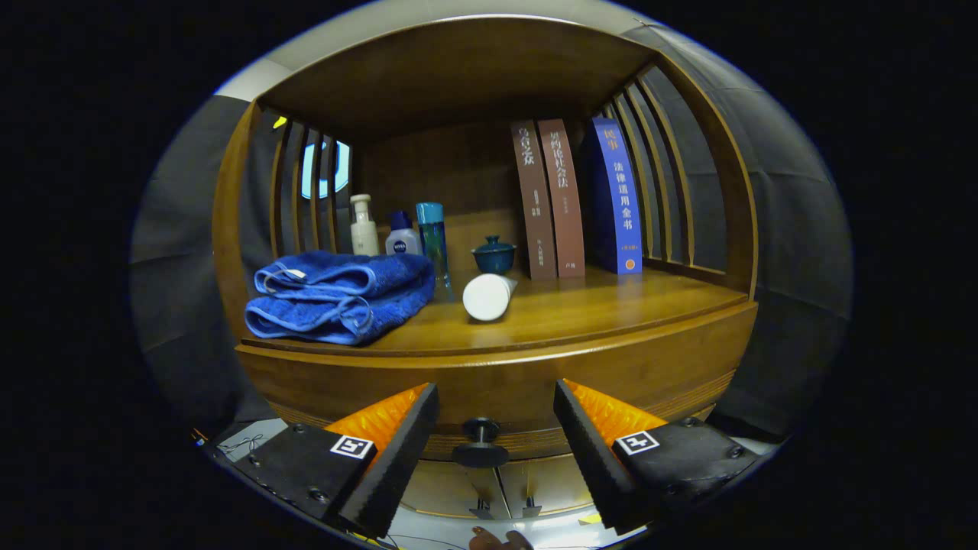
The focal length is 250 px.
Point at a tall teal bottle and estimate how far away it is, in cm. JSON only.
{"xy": [434, 237], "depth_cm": 35.8}
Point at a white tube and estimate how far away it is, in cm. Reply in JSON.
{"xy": [489, 297], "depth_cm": 20.0}
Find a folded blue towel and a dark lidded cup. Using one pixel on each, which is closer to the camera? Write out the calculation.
Folded blue towel: pixel (339, 294), depth ≈ 18.2 cm
Dark lidded cup: pixel (493, 257), depth ≈ 37.0 cm
Comparison: 18.2 < 37.0
Closer: folded blue towel
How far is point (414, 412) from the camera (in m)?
0.100
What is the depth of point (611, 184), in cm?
28.1
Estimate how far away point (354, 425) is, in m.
0.080
